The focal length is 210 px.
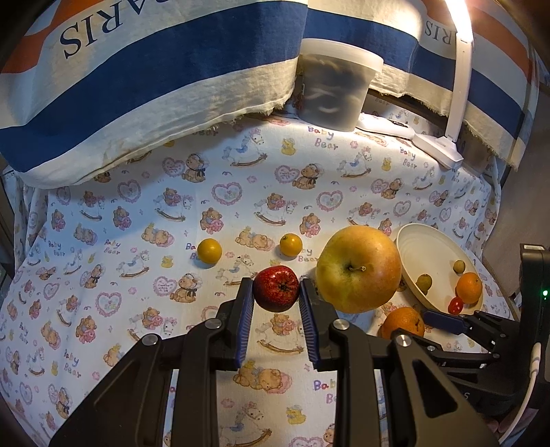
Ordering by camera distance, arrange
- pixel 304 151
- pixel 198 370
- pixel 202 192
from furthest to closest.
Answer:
pixel 202 192, pixel 304 151, pixel 198 370

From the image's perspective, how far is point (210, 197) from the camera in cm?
24.8

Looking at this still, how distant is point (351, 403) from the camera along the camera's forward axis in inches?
1.54

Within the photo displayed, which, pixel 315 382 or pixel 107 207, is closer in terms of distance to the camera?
pixel 315 382

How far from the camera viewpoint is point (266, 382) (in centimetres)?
14.7

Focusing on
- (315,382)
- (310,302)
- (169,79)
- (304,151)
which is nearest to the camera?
(310,302)

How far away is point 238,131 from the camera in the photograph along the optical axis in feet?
0.658

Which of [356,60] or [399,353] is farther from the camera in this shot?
[356,60]

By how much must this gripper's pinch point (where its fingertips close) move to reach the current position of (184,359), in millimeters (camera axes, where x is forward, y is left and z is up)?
(-76, 29, -8)

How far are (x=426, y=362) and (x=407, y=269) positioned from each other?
0.254 meters

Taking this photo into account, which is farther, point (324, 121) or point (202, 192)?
point (202, 192)

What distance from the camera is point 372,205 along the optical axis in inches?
11.14

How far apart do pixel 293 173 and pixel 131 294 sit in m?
0.231

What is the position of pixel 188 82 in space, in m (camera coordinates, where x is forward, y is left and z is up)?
(0.133, 0.071, 0.122)

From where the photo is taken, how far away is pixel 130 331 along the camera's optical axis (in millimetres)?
155

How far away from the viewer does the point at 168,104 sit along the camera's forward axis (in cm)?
14.0

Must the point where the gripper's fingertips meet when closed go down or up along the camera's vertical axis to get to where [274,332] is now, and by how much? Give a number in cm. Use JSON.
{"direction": "down", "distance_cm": 6.3}

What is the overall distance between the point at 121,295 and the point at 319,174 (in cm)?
27.0

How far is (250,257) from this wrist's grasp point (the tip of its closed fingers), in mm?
125

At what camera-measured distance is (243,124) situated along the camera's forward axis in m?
0.199

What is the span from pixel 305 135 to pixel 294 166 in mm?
39

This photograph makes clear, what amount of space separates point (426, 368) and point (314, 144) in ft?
0.722

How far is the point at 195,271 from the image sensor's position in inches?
8.89

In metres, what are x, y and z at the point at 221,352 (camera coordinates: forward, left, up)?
(0.065, 0.019, -0.044)

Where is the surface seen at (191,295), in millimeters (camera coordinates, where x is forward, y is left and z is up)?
(202, 86, -69)

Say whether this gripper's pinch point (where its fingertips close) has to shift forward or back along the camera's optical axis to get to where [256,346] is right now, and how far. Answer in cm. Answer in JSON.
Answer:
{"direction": "forward", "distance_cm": 4.1}

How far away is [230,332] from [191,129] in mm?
164
